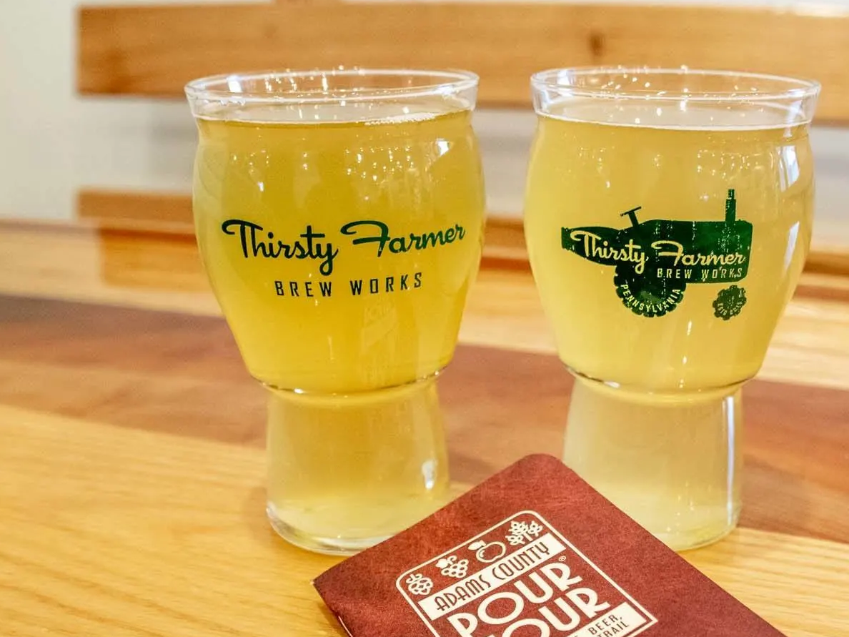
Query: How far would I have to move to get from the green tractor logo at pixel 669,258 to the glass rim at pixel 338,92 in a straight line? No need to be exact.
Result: I get 106 mm.
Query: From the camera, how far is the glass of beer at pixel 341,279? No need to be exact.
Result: Roughly 387 mm.
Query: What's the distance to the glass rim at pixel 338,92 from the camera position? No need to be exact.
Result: I'd estimate 397 mm.
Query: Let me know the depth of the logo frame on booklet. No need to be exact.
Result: Approximately 363 mm.
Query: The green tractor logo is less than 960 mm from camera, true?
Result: Yes
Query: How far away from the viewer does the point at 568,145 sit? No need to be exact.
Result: 397 mm or so.
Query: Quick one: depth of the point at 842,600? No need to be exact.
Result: Maybe 396 mm.
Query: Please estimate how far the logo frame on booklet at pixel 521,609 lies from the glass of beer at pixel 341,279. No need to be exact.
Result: They're about 105 mm apart.
